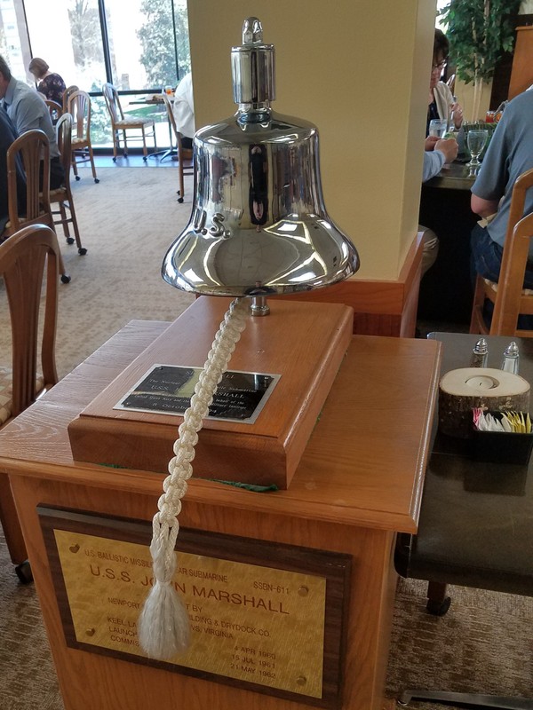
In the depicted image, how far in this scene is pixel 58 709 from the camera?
114 cm

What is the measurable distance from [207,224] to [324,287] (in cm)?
12

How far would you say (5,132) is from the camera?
293 cm

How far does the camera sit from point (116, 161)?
6656mm

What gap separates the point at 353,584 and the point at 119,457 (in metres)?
0.30

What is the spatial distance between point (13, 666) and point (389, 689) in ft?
2.46

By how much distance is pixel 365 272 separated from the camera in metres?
1.17

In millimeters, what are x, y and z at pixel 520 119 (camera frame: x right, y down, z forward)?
(751, -698, 1808)

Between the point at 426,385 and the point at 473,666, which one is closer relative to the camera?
the point at 426,385

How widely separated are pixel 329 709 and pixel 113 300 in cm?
254

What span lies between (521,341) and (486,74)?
14.7 feet

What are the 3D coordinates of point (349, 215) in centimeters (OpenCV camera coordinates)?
(15, -26, 112)

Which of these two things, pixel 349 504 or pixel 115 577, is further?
pixel 115 577

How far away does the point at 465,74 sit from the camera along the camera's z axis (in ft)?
16.0

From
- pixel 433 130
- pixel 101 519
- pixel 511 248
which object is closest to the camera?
pixel 101 519

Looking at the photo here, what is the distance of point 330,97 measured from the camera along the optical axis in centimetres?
103

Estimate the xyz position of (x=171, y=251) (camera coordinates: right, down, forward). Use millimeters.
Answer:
(-89, -96, 569)

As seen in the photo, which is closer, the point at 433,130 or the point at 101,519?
the point at 101,519

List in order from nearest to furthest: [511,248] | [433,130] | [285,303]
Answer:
[285,303] → [511,248] → [433,130]

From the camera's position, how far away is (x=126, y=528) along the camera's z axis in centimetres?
73

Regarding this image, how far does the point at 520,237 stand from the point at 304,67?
693mm

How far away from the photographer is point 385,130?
103cm

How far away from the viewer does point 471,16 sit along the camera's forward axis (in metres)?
4.55
